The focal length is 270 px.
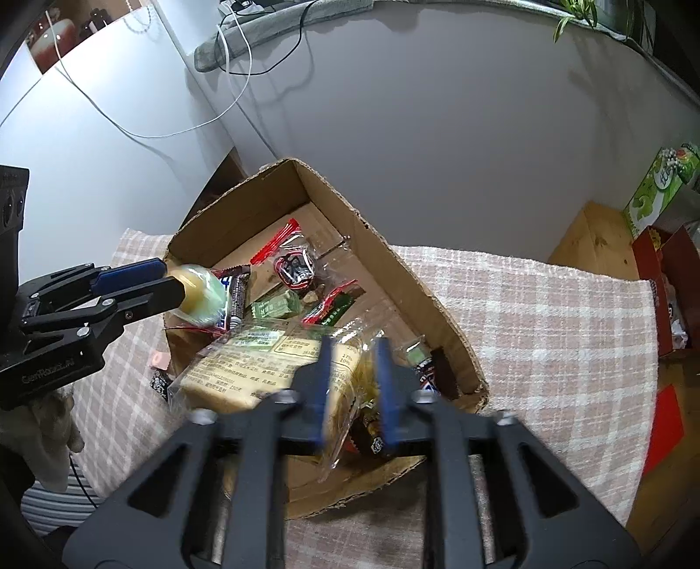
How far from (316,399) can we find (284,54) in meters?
0.585

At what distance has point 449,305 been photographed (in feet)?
0.674

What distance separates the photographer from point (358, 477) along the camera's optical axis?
0.130 m

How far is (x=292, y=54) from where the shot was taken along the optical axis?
15.27 inches

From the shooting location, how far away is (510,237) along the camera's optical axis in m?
0.696

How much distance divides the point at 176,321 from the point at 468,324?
232 mm

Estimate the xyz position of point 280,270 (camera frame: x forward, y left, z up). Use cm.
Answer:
(21.0, 5.6, 0.5)

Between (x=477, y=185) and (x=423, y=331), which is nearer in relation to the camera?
(x=423, y=331)

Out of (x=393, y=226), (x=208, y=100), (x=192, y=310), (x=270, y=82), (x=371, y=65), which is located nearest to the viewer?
(x=192, y=310)

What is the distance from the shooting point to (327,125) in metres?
0.546

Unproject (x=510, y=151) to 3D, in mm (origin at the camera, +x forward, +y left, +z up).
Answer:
(461, -342, 270)

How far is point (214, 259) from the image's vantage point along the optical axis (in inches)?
10.64

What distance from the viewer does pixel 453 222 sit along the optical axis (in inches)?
28.58

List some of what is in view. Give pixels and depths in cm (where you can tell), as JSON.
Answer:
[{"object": "open cardboard box", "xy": [394, 263], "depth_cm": 16.9}, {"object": "thin yellow snack wrapper", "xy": [365, 372]}, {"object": "wooden stand", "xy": [591, 245]}, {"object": "checked cloth", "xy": [547, 333], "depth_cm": 17.3}, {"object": "green carton", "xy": [656, 193]}]

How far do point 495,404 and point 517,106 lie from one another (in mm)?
509

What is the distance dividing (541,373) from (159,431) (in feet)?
1.205

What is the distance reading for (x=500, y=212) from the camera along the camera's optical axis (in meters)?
0.628

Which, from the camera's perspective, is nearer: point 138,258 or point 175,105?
point 138,258
